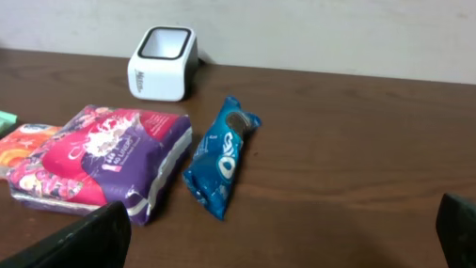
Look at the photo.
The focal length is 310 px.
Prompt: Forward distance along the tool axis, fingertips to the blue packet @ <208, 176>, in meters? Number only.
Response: 0.173

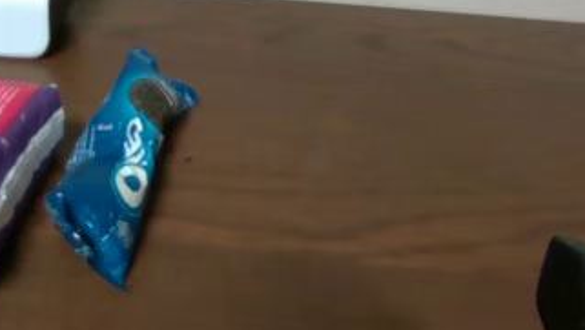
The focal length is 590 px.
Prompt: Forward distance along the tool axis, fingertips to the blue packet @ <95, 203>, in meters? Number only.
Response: 0.173

